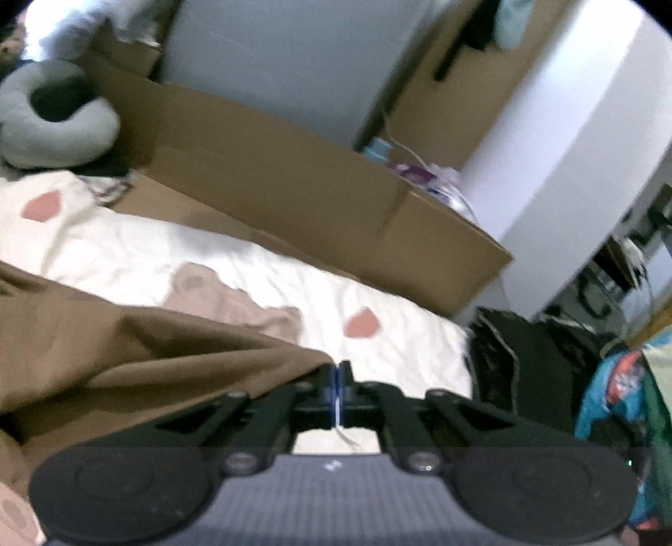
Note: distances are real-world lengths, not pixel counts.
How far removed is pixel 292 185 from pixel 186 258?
9.01 inches

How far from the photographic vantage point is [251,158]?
0.52 metres

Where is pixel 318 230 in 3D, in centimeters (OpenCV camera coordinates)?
(-2.5, -13.0, 58.0)

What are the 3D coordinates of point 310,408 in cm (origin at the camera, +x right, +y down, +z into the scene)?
(-0.7, 3.5, 9.7)

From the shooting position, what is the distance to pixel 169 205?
1.780 feet

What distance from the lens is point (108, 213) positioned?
425 mm

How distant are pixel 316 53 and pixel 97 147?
420 millimetres

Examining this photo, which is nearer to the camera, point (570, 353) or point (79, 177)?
point (79, 177)

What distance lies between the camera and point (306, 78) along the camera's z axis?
0.45 metres

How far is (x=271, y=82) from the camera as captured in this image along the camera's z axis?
0.45 metres

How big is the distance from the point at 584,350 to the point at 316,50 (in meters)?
0.86

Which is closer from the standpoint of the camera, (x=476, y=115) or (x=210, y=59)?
(x=210, y=59)

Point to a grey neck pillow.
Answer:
[55,122]

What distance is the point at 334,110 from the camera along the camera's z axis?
1.594ft

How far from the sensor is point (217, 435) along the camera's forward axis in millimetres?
72

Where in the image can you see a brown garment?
(126,349)

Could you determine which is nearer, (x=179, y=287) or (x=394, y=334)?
(x=179, y=287)

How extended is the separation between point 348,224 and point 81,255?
453mm

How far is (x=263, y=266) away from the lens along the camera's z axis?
513 millimetres

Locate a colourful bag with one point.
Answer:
(618, 391)

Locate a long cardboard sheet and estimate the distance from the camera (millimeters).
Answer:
(294, 185), 534 millimeters
